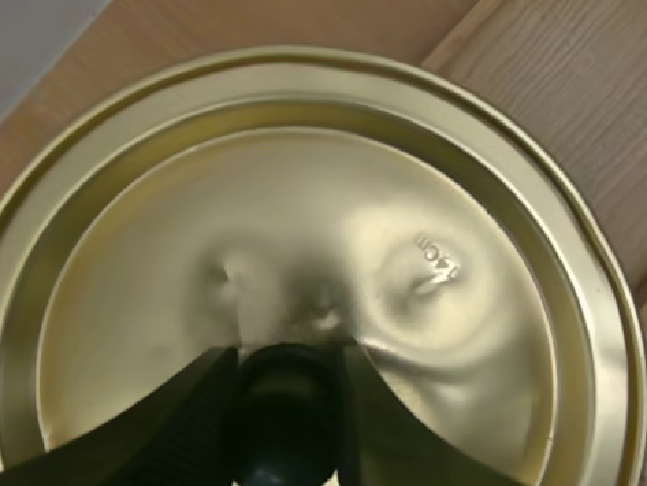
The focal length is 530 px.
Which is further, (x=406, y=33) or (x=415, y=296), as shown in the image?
(x=406, y=33)

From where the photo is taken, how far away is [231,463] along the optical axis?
0.379 feet

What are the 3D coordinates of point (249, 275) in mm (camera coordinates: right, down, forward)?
(-20, 9, 146)

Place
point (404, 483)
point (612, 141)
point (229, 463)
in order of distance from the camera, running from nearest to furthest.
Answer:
point (404, 483)
point (229, 463)
point (612, 141)

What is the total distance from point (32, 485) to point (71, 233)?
8.9 centimetres

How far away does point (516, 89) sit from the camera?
258 millimetres

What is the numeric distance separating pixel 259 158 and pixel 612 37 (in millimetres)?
211

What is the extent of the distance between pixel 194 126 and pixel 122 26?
177 millimetres

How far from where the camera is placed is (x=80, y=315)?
148mm

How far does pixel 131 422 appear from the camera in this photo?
90mm

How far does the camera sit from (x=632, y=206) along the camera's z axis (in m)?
0.254

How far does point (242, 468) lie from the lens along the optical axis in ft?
0.376

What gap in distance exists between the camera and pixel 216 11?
0.278 m

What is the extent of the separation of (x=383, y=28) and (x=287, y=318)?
18.7cm

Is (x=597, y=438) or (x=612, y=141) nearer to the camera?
(x=597, y=438)

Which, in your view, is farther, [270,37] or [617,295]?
[270,37]

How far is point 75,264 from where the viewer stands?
0.147 meters

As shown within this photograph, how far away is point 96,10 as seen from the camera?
280 mm

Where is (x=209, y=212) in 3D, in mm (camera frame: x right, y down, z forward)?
(-31, -8, 145)

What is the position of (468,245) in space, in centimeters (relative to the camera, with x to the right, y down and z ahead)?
(3.9, 0.1, 14.3)

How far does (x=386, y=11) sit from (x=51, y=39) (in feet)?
0.575

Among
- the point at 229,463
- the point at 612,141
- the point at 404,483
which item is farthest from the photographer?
the point at 612,141
